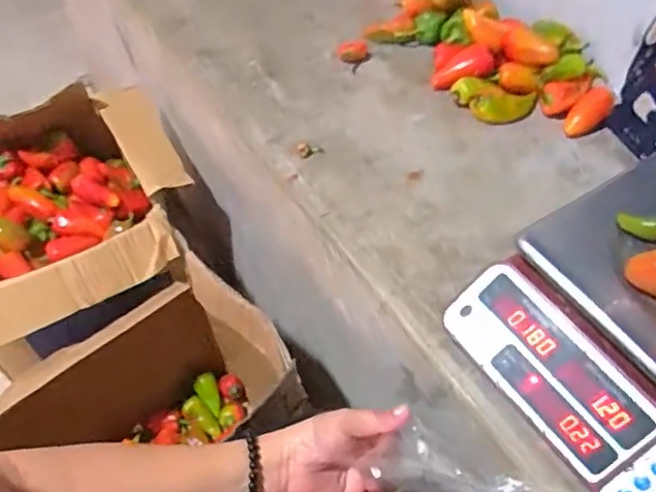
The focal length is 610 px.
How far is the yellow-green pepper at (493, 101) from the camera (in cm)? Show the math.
Edge pixels: (451, 88), (533, 111)
Physical size ≈ 11.2 cm
Size in the image = √((533 − 451)² + (111 − 88)²) = 85 px
Distance from the camera = focal length × physical size / size in the image = 610 × 11.2 / 85 = 80.4 cm
